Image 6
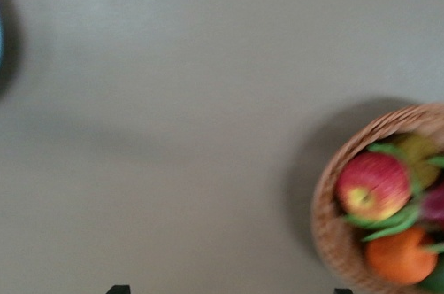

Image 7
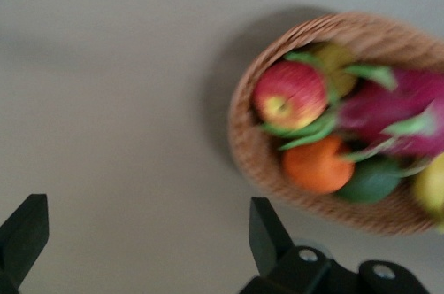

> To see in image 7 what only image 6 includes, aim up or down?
Up.
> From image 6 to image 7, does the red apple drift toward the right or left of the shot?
Left.
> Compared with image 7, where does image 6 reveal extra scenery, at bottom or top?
Top.
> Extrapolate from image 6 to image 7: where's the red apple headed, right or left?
Left.
